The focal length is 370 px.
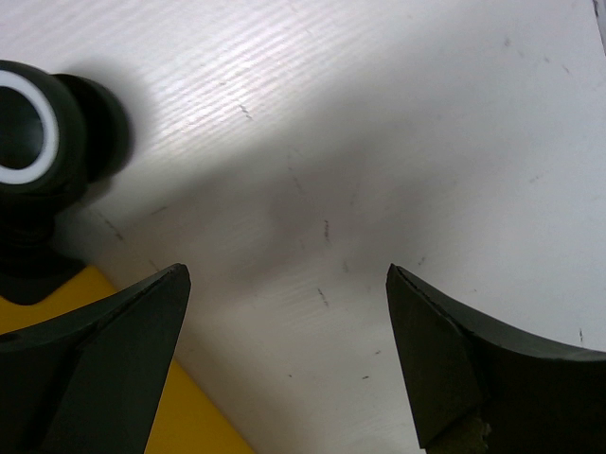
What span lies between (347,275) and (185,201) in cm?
10.4

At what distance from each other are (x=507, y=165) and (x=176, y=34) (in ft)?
0.605

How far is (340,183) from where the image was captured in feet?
0.672

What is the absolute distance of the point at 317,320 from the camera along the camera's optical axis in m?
0.236

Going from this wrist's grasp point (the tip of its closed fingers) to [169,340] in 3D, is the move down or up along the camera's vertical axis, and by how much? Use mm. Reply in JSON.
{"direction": "down", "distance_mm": 20}

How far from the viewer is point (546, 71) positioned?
0.603 ft

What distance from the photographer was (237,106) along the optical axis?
0.630 feet

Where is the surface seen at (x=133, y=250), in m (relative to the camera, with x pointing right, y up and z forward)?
(-0.102, -0.010, 0.221)

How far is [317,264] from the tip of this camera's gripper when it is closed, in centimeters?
7.4

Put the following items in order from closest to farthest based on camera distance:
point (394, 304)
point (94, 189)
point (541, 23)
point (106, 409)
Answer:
point (106, 409)
point (394, 304)
point (541, 23)
point (94, 189)

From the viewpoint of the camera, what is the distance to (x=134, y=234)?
21.7 centimetres

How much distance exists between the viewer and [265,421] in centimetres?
26.7

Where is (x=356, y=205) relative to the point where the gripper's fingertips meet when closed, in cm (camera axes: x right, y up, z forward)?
(3.6, 3.2, 6.0)

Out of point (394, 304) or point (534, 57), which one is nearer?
point (394, 304)

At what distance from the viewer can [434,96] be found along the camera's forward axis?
0.189m

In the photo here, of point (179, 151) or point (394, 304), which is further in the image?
point (179, 151)

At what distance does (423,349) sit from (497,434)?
0.037 meters

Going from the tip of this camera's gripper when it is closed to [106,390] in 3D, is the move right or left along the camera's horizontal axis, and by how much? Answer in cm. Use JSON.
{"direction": "left", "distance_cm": 4.0}

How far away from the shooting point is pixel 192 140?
0.650 ft

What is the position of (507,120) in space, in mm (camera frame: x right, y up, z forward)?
(107, 59, 192)

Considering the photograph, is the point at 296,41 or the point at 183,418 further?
the point at 183,418

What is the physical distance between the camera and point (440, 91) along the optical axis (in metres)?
0.188

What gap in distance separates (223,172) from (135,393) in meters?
0.128

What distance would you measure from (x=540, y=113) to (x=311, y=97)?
0.391 feet

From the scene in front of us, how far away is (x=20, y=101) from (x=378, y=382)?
24.9cm

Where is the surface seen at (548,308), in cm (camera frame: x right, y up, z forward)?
(15.4, -4.8, 23.1)

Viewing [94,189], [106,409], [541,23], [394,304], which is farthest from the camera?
[94,189]
